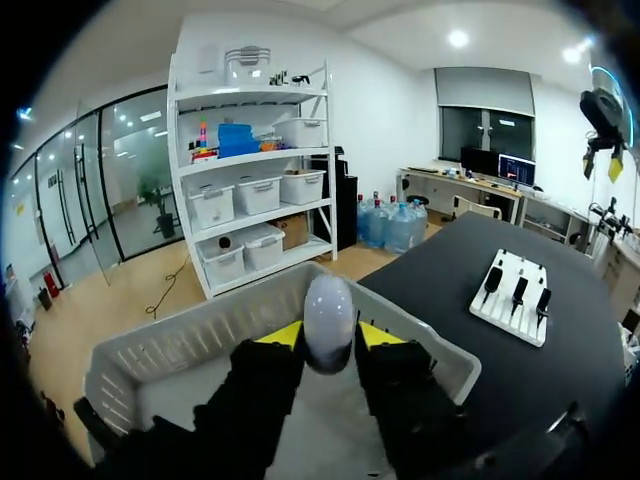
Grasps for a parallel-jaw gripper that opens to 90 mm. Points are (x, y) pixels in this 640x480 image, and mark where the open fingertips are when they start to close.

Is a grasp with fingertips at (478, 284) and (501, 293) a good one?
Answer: Yes

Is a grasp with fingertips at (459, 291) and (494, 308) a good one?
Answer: No

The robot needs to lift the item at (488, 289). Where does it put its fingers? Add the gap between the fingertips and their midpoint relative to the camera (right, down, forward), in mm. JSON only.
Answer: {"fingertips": [[479, 283], [501, 292]], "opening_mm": 49, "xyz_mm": [286, 78, 289]}

